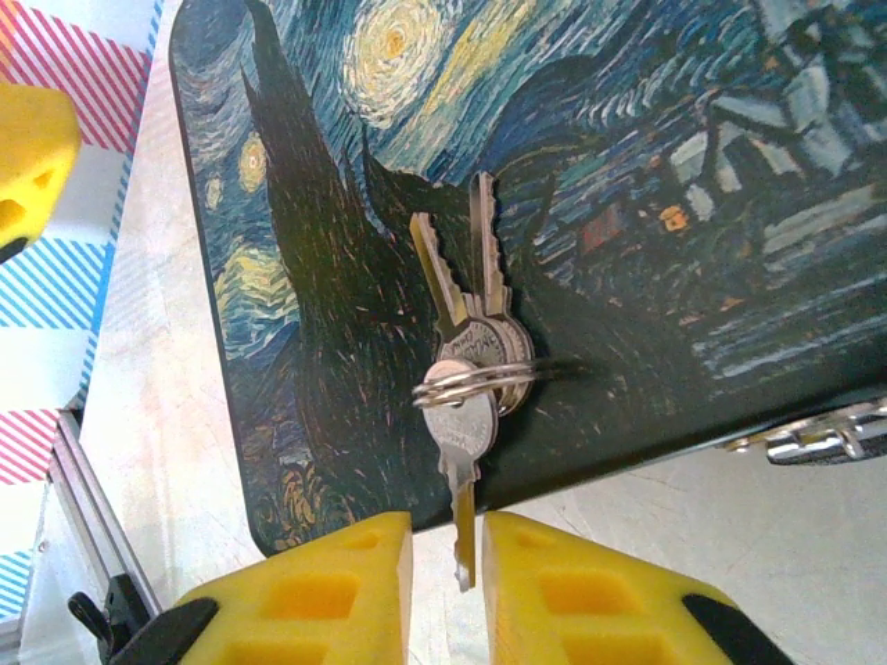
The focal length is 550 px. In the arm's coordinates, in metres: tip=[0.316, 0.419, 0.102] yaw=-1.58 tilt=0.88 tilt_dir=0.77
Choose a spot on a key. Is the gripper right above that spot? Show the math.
Key: pixel (462, 430)
Going straight down, the gripper lands at: (449, 538)
Gap right in the image: about 0.007 m
Gap up in the image: about 0.019 m
Image right, in the arm's axes = (cos(yaw), sin(yaw)) = (cos(-1.58), sin(-1.58)) = (-0.009, -1.000)
Image up, in the arm's axes = (-sin(yaw), cos(yaw)) = (1.000, -0.009)
Move = gap right * image right + gap up * image up = 0.007 * (-0.009, -1.000) + 0.019 * (1.000, -0.009) = (0.019, -0.007) m
Goal = tip + move = (0.316, 0.419) + (0.019, -0.007) = (0.335, 0.412) m
Distance to move = sqrt(0.019^2 + (-0.007)^2) = 0.02025 m
Lined up (within 0.02 m)? 0.02025 >= 0.02, so no
